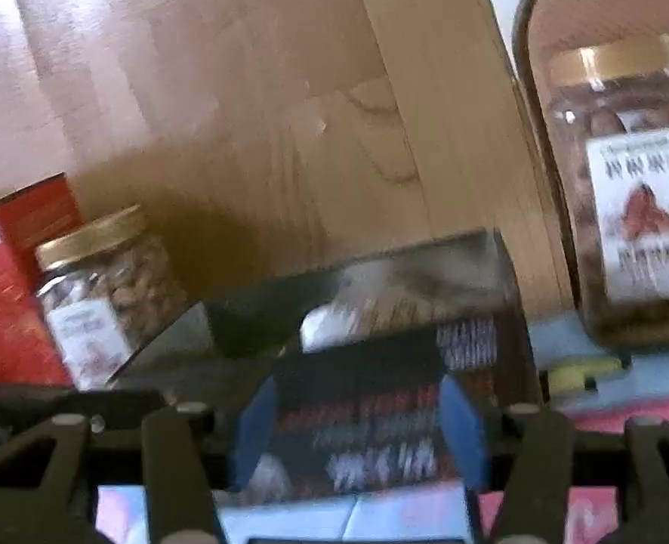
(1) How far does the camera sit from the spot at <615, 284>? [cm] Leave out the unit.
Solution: 29.5
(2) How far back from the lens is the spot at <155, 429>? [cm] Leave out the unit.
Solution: 8.7
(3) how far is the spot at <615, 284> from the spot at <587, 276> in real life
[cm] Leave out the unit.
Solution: 2.0
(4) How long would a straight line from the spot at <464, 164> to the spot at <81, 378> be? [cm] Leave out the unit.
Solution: 33.0
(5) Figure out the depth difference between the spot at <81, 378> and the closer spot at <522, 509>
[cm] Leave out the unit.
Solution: 32.4
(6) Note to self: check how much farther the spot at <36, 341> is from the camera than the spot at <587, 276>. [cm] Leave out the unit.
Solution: 9.3
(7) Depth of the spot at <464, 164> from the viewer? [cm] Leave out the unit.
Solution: 40.5
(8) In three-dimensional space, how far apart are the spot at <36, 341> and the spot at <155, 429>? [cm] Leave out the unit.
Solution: 37.9
